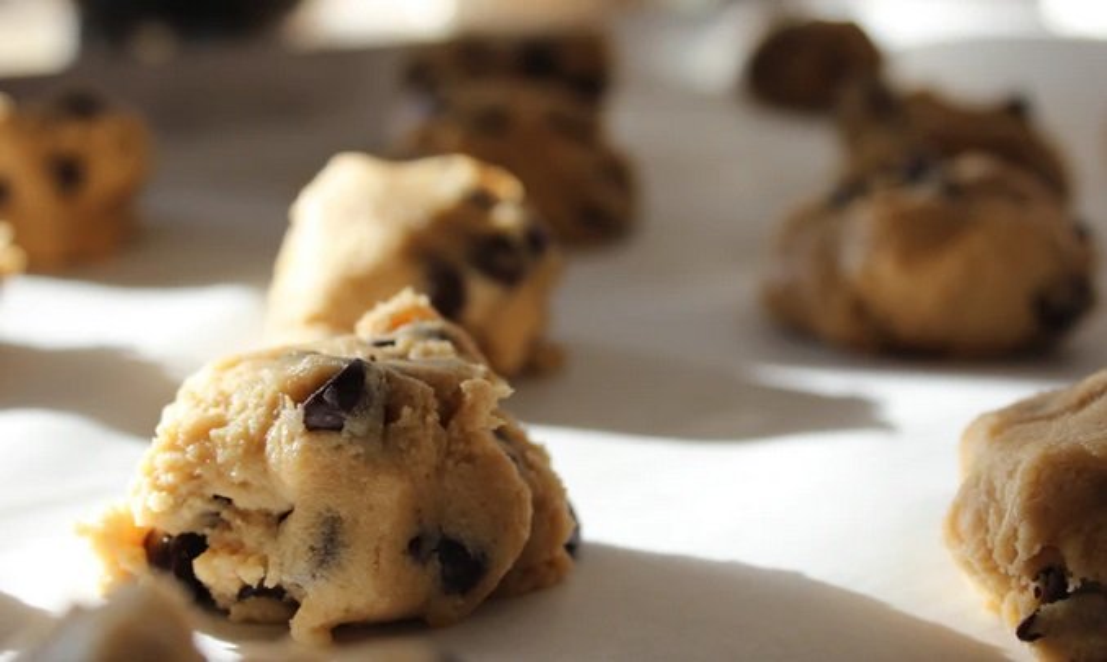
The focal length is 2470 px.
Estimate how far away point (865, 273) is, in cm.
32.4
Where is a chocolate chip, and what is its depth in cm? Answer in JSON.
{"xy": [336, 398], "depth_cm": 22.0}
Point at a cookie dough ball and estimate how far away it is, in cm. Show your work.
Position in the image: (344, 484)
Edge pixels: (89, 530), (550, 468)
Apparent size = √((550 − 89)² + (530 − 468)²) = 465 px
Physical size ≈ 4.3 cm
Depth = focal length × physical size ÷ apparent size = 2470 × 4.3 ÷ 465 = 22.8 cm
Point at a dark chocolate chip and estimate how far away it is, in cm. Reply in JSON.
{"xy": [179, 559], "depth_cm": 22.7}
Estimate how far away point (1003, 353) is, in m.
0.32
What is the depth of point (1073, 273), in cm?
32.3
